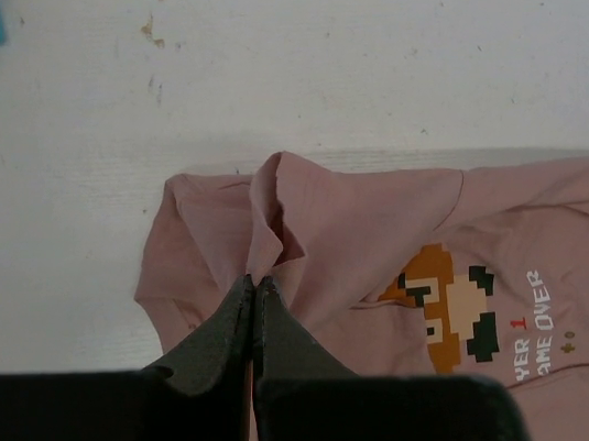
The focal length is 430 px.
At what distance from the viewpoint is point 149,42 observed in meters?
0.324

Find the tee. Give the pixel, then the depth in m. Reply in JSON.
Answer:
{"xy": [363, 228], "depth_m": 0.281}

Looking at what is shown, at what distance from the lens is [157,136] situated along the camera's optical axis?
1.069ft

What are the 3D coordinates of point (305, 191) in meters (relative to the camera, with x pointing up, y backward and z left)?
(0.018, -0.267, -0.007)

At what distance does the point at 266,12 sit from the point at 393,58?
0.361 feet

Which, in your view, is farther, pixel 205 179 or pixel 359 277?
pixel 205 179

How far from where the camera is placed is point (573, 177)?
35.7 cm

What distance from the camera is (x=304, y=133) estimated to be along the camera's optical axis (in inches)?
13.47

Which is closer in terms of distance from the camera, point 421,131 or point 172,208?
point 172,208

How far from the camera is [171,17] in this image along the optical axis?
32.6cm

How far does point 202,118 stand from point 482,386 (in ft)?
1.058

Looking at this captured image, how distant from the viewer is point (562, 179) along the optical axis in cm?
35.4

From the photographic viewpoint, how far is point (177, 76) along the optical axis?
1.074ft

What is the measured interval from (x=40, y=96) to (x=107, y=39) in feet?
0.219

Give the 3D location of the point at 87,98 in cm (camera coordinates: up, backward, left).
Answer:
(9.3, -31.8, 15.8)

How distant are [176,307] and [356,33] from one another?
10.26 inches

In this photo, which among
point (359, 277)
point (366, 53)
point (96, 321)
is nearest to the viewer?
point (359, 277)

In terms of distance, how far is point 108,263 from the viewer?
1.056 feet
